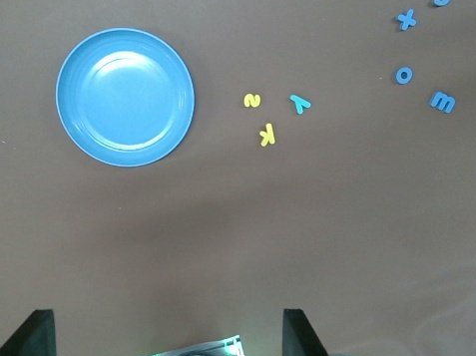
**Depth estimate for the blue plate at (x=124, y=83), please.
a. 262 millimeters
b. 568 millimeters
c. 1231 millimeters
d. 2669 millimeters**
b. 568 millimeters

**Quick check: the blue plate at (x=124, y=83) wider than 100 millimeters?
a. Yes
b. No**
a. Yes

